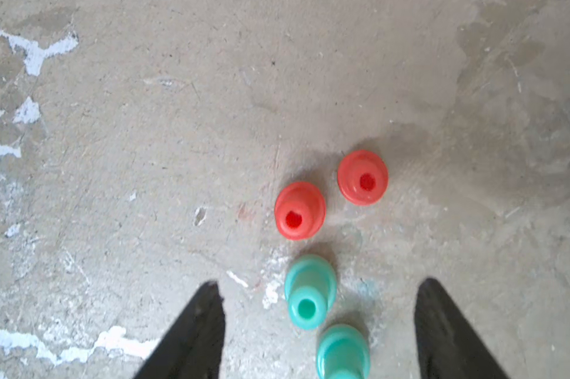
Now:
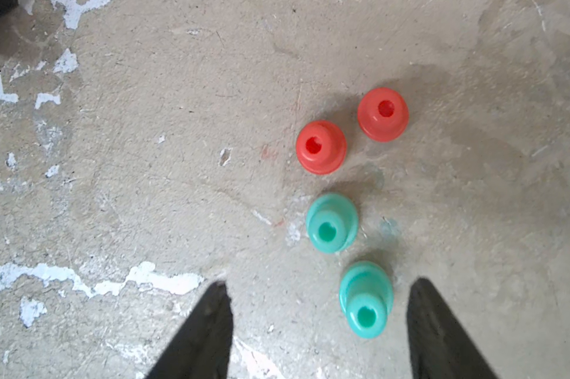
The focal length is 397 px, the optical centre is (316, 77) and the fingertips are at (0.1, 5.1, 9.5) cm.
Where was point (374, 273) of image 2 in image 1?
[352, 339]
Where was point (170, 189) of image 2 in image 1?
[142, 250]
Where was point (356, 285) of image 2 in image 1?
[335, 357]
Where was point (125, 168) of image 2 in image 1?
[93, 227]
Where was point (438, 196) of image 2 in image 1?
[414, 257]
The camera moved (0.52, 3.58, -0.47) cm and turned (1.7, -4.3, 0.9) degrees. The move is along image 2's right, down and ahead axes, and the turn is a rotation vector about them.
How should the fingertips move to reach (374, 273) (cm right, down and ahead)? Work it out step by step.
Match in image 1: (352, 339)
Lens distortion: small
Corrected for the turn = (352, 339) rotated by (-1.7, 4.3, -0.9) degrees = (388, 358)
Parallax in y = 358 - 273 = 85 px
Pixels from centre = 358 - 77 = 281 px
Depth = (focal length * move down - pixels from centre * move ahead) / parallax = (397 * 3.58 - 281 * (-0.47)) / 85 = (1421.26 - (-132.07)) / 85 = 1553.33 / 85 = 18.3 cm
Right of the camera ~ 2.7 cm
Down from the camera ~ 8.4 cm
From the fingertips = (right, down, depth) - fingertips = (2.7, 8.4, 18.3) - (0.1, 5.1, 9.5) = (2.6, 3.3, 8.8) cm
Between the fingers? no
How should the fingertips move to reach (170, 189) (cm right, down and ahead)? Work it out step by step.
Match in image 1: (142, 250)
Lens distortion: small
Corrected for the turn = (142, 250) rotated by (-1.7, 4.3, -0.9) degrees = (177, 261)
Parallax in y = 261 - 189 = 72 px
Pixels from centre = 261 - 77 = 184 px
Depth = (focal length * move down - pixels from centre * move ahead) / parallax = (397 * 3.58 - 184 * (-0.47)) / 72 = (1421.26 - (-86.48)) / 72 = 1507.74 / 72 = 20.9 cm
Right of the camera ~ -7.7 cm
Down from the camera ~ 5.5 cm
From the fingertips = (right, down, depth) - fingertips = (-7.7, 5.5, 20.9) - (0.1, 5.1, 9.5) = (-7.8, 0.4, 11.4) cm
Between the fingers? no
